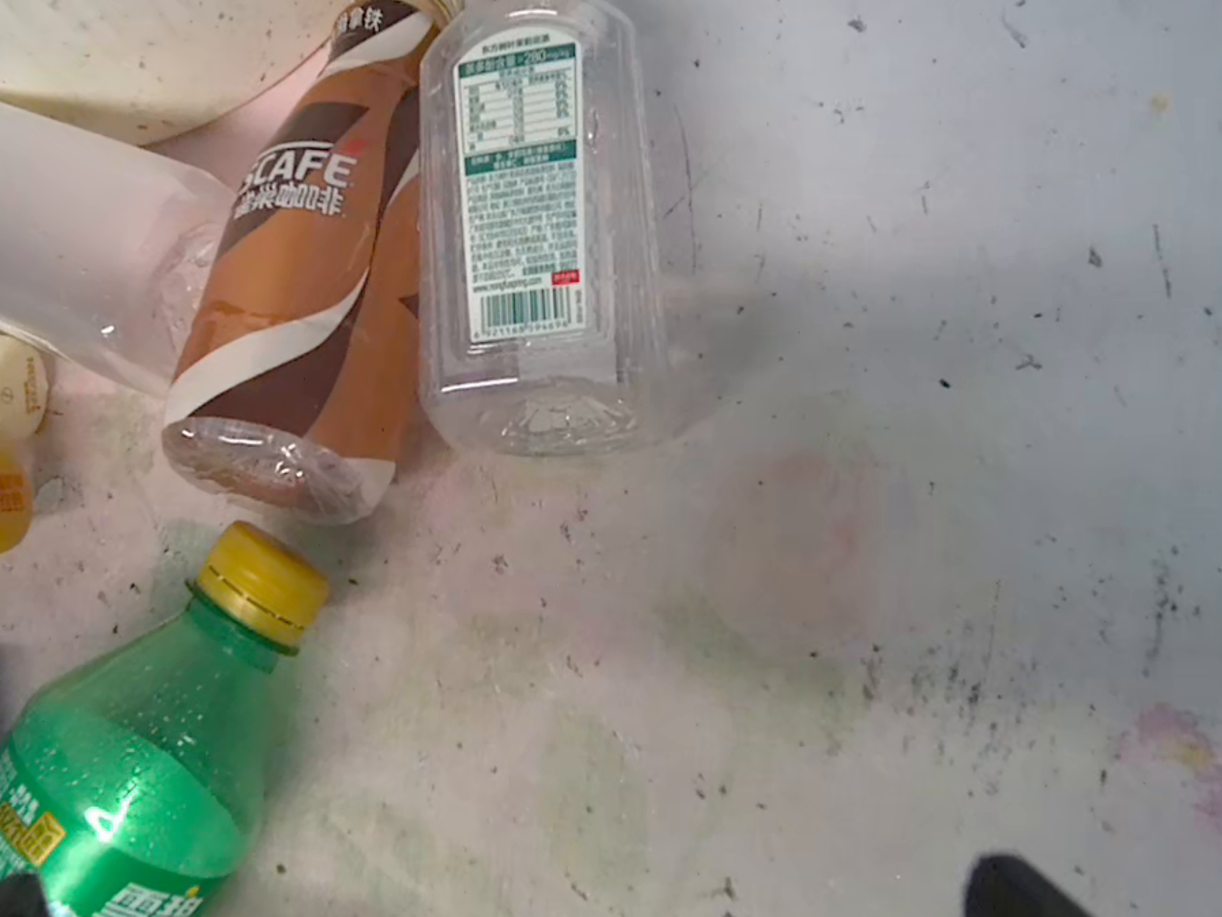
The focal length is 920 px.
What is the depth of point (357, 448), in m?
0.218
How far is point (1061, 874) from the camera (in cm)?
20.3
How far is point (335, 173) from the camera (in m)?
0.232
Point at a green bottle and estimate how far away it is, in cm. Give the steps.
Position in the image: (102, 834)
Endpoints: (1, 746), (220, 889)
Size in pixels = sqrt((220 - 1)^2 + (889 - 746)^2) = 262 px
True size: about 5.7 cm
Distance = focal length * true size / size in pixels = 920 * 5.7 / 262 = 20.0 cm
